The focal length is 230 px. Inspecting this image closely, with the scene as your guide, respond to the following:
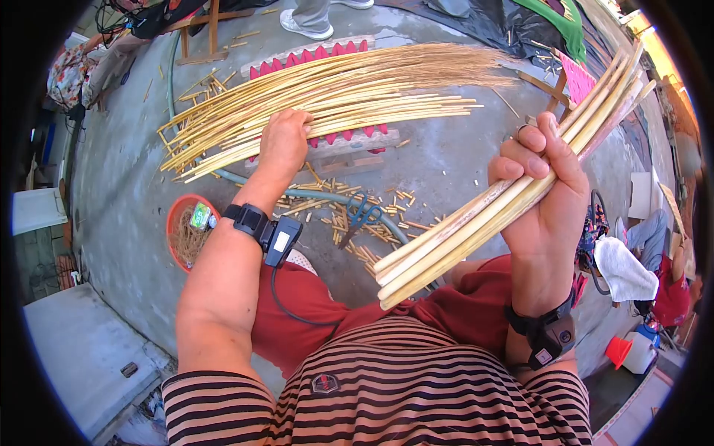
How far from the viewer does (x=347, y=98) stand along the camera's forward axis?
0.363 m

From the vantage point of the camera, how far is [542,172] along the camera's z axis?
0.112m

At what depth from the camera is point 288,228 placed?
0.938ft

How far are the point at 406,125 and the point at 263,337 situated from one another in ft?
2.185

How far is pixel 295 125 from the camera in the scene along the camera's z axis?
296 millimetres

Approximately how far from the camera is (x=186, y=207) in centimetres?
60.9

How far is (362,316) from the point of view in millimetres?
384

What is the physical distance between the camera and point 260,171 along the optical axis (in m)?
0.283

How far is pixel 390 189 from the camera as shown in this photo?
676 mm

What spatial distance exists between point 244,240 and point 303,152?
0.496 ft

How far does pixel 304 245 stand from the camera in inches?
26.94

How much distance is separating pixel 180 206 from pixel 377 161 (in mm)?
674

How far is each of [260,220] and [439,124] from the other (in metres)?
0.623

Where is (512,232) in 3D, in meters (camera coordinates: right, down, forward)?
(0.117, 0.007, 0.150)

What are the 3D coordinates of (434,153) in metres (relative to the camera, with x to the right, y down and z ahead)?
(0.224, -0.215, 0.667)

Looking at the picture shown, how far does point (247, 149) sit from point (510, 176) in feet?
1.366

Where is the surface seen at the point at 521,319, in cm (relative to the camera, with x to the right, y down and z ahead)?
(15.5, 9.4, 16.8)
